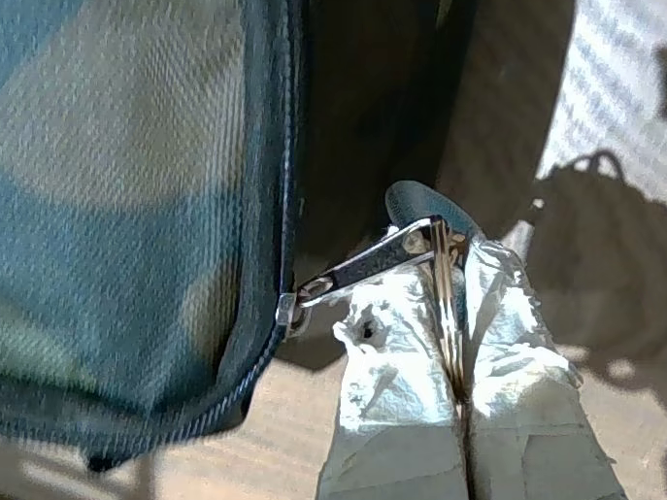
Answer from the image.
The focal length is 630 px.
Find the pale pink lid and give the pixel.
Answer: can't see any pale pink lid
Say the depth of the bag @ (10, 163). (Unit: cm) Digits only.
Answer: 11.4
